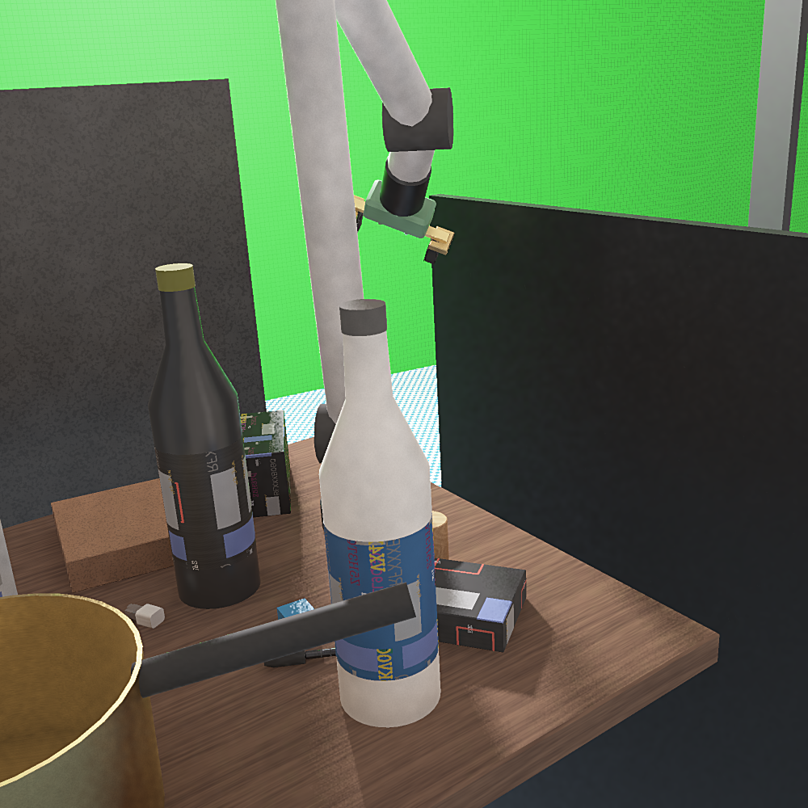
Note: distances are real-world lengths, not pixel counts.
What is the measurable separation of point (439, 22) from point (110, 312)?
3003mm

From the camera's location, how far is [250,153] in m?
3.552

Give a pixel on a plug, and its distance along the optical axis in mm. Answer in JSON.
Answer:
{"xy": [145, 614], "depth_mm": 770}

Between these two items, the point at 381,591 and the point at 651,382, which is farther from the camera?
the point at 651,382

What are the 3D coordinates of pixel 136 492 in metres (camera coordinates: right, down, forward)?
(-0.289, 0.095, 0.961)

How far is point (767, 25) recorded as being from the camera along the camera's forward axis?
2742mm

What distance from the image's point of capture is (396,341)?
13.447 ft

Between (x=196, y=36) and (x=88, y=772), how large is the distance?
3317 mm

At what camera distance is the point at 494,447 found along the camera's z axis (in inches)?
47.82

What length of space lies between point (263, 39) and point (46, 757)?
3292 millimetres

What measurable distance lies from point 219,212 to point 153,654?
0.712 m

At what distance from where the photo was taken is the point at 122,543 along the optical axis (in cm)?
85.3

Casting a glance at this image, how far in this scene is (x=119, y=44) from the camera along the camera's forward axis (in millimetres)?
3225

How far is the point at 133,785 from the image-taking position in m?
0.519

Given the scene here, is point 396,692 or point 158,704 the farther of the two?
point 158,704

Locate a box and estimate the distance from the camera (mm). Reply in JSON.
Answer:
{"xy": [113, 534], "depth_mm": 871}

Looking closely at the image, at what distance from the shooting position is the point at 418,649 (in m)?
0.625

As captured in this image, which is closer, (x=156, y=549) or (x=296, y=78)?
(x=296, y=78)

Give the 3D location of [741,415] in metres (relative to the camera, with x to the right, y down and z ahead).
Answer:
(0.330, 0.011, 0.873)
